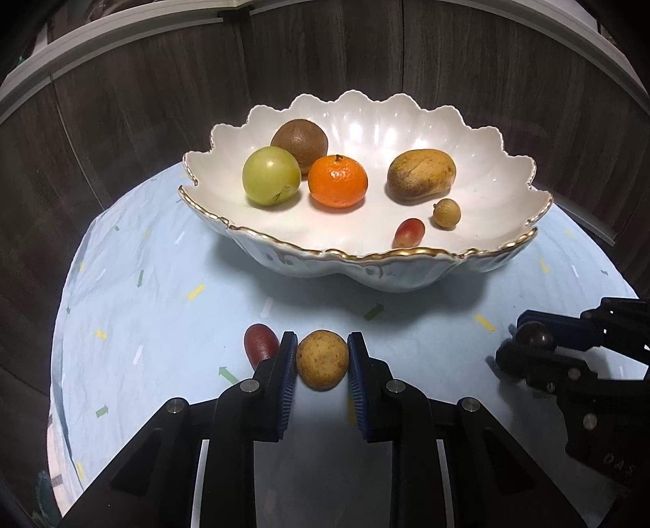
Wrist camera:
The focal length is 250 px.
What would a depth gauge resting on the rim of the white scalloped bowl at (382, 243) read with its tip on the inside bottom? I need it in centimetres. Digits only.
6
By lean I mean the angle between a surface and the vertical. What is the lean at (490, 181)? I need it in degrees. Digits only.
32
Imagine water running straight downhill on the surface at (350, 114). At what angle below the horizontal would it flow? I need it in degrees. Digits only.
48
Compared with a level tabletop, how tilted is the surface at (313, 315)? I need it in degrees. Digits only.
0
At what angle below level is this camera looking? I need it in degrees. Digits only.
49
